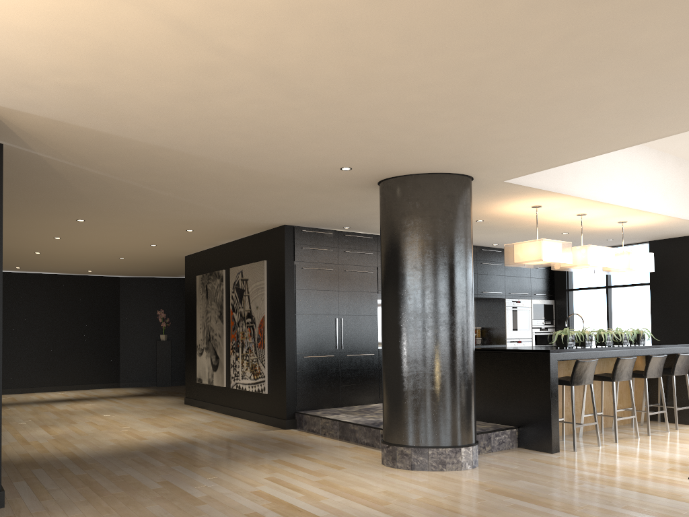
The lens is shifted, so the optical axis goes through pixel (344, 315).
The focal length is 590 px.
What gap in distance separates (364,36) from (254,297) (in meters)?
5.95

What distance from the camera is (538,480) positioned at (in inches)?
198

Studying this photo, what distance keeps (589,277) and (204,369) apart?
23.2ft

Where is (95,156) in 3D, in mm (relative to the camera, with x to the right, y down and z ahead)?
(-2034, -1300, 4860)

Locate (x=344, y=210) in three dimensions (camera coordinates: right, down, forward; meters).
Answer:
(0.00, -1.26, 7.10)

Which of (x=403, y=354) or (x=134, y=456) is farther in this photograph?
(x=134, y=456)

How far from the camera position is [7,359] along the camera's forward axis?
13.2 metres

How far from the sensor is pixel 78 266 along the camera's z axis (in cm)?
1241

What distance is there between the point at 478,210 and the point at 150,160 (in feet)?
12.9

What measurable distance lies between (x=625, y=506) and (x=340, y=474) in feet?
7.59

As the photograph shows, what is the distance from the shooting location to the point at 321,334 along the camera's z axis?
324 inches

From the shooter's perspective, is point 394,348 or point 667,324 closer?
point 394,348

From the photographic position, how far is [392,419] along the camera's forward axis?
18.3ft

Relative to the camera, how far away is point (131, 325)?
14.7m

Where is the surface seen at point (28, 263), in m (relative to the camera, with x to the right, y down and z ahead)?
(-6.31, -1.04, 11.86)

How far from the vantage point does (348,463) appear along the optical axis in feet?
19.0

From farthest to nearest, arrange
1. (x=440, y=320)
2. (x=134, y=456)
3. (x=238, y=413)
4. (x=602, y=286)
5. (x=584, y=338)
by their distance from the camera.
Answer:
1. (x=602, y=286)
2. (x=238, y=413)
3. (x=584, y=338)
4. (x=134, y=456)
5. (x=440, y=320)

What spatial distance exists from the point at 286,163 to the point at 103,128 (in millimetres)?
1527

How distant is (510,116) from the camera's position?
408 cm

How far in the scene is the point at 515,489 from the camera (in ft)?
15.6

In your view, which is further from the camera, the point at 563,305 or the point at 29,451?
the point at 563,305

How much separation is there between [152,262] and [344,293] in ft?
17.0

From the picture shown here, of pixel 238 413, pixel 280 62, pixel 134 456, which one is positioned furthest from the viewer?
pixel 238 413
